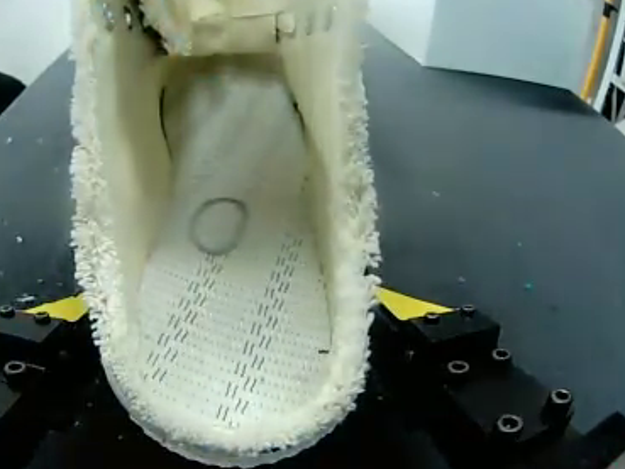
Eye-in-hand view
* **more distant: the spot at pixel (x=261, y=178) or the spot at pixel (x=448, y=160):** the spot at pixel (x=448, y=160)
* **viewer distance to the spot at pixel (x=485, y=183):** 0.203 meters
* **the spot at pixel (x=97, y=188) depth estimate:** 0.078 meters
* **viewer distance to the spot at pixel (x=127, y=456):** 0.083 meters
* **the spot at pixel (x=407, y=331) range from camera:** 0.084 meters
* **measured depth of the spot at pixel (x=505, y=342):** 0.128 meters
